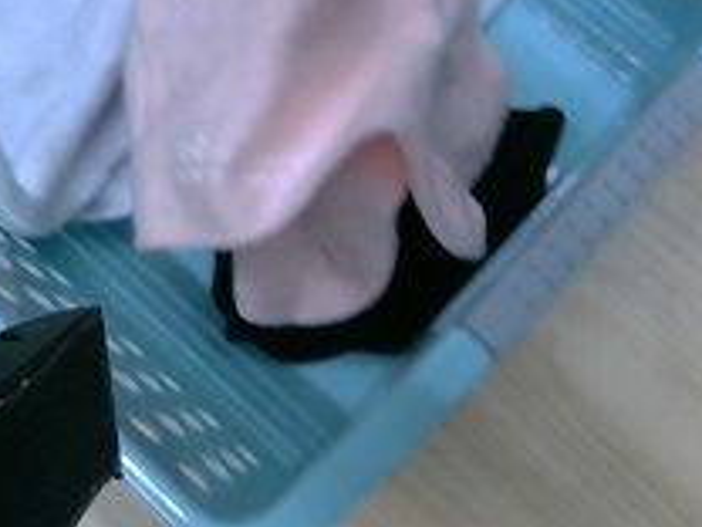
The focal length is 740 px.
Distance of point (399, 65) from the lens?
~18 cm

Depth order question: does point (656, 380) come after point (369, 427) going away from the camera? (yes/no)
yes

How far is point (450, 251) from me, looking through this camera?
~20 cm

Point (450, 251) is how far from point (369, 427)?
~7 cm

Point (565, 396) — depth?
~22 cm

how far away is point (379, 123) from the camera in this shot
~17 cm

is point (413, 167) further away than 10 cm from cam
(yes/no)
yes

how far apart point (656, 380) and point (399, 65)
~13 cm

